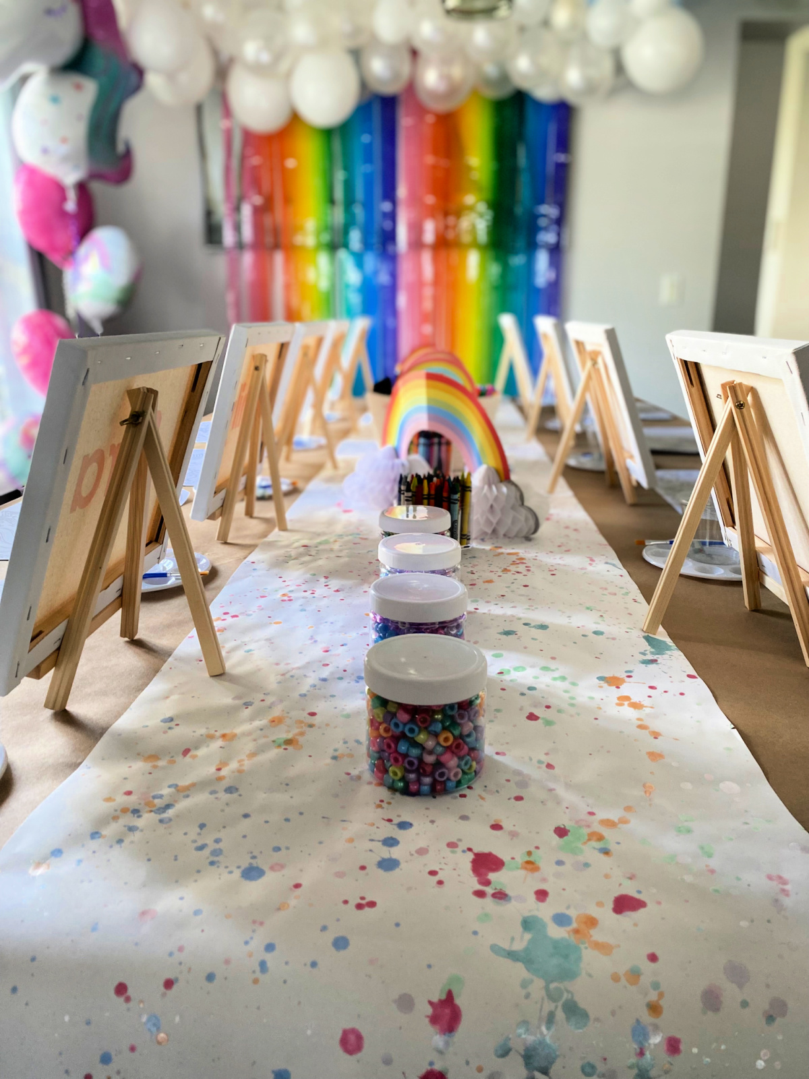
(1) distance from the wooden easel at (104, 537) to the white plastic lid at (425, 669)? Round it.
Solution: 26 centimetres
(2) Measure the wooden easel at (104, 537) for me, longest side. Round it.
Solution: 24 centimetres
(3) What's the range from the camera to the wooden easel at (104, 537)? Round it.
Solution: 86 centimetres
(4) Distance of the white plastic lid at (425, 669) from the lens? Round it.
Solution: 78 centimetres
